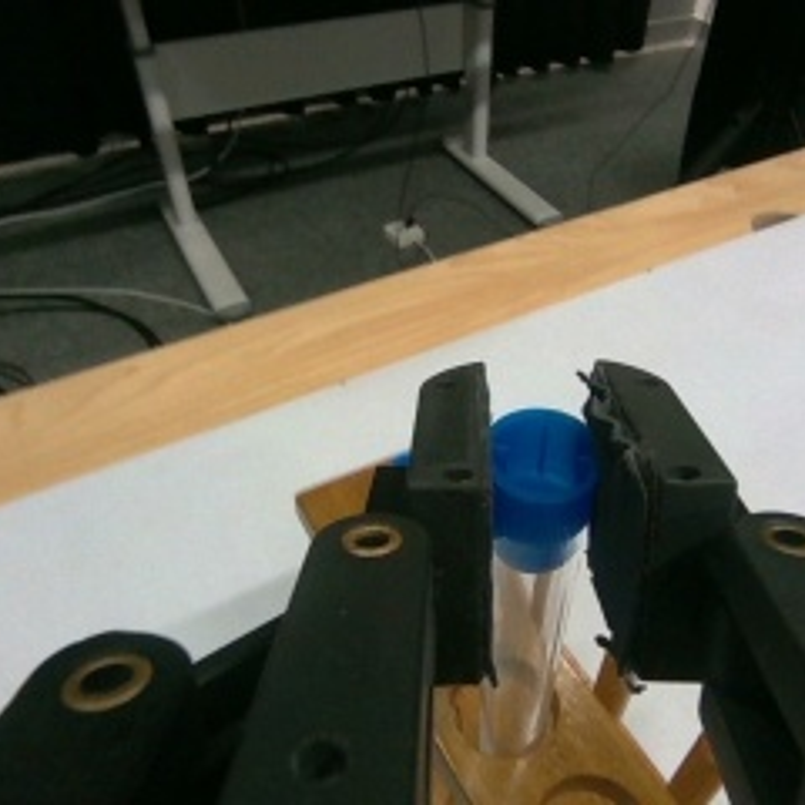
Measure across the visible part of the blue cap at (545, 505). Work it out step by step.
Physical size ~ 2.2 cm
Edge pixels: (545, 410), (545, 568)
Size in pixels = 568 - 410 = 158 px
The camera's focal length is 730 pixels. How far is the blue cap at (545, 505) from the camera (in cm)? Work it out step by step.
Distance from the camera = focal length * physical size / size in pixels = 730 * 2.2 / 158 = 10.2 cm
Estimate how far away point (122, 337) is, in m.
1.374
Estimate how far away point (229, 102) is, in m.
1.547
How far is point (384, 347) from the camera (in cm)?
40.6
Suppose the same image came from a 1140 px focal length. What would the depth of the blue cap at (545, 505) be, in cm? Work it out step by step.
Distance from the camera = focal length * physical size / size in pixels = 1140 * 2.2 / 158 = 15.9 cm
